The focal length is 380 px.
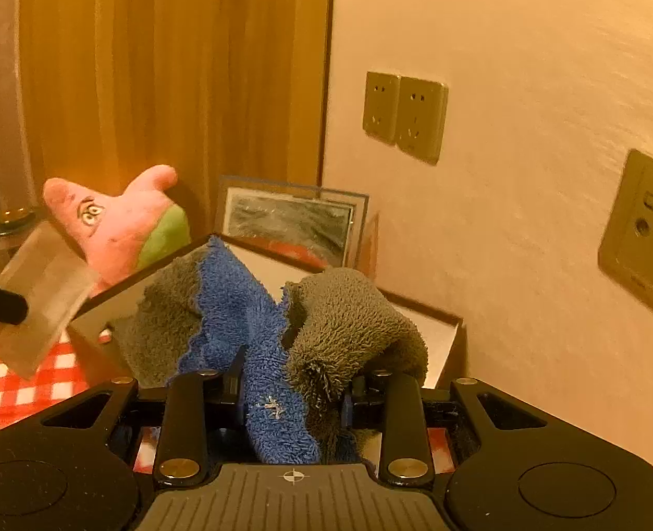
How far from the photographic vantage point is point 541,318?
0.946 feet

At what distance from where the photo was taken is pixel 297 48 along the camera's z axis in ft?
1.81

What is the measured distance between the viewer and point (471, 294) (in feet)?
1.22

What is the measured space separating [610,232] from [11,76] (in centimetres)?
155.1

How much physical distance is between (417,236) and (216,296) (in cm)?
34.4

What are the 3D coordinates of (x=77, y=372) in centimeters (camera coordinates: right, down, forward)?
(-30.7, 13.6, 40.1)

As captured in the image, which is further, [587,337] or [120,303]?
[120,303]

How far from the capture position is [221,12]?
1.566 ft

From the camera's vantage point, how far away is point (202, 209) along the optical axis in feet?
2.04

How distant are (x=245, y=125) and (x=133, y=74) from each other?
7.76 inches

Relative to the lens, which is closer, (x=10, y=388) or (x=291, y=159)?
(x=10, y=388)

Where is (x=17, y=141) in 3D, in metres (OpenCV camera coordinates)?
(-1.066, -0.438, 0.990)

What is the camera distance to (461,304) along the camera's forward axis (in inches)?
15.21

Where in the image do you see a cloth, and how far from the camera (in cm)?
[253, 319], 13.0 cm

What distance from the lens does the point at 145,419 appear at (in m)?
0.08

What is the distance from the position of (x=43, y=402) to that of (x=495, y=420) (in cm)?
47.4

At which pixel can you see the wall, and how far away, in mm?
(529,58), 253 mm

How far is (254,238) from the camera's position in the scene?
53.7 centimetres

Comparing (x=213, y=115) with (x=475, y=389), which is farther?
(x=213, y=115)

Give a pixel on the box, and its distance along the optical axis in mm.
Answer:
(443, 337), 384 mm
